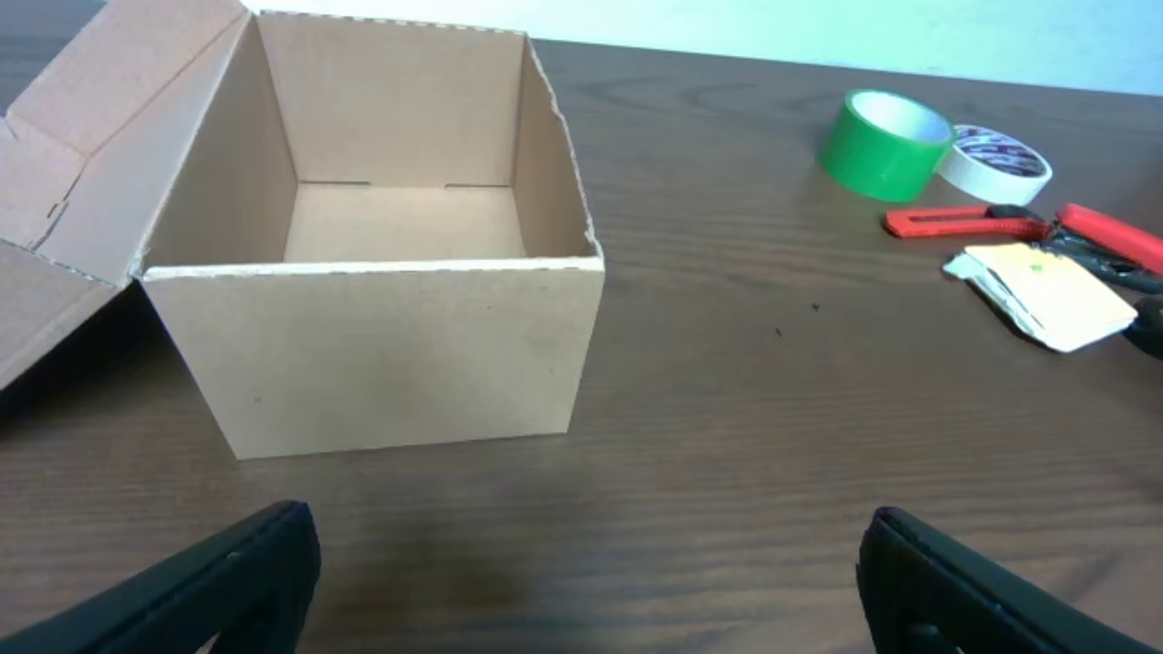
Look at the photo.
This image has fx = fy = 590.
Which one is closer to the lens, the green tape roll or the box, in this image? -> box
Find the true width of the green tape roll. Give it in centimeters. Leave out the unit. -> 8.0
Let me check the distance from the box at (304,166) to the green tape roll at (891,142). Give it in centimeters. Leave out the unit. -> 39.5
